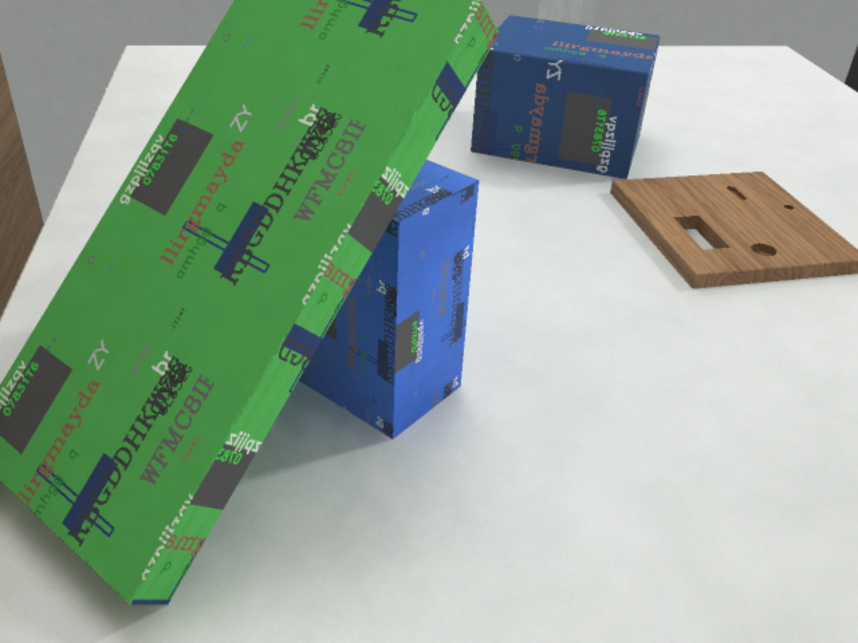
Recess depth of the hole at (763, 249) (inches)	0.2 in
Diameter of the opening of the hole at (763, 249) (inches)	0.6 in
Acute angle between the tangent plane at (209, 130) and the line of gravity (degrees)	47 degrees
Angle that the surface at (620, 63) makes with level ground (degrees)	2 degrees
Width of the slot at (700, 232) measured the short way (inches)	0.7 in
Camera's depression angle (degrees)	36 degrees
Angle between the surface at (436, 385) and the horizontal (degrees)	90 degrees
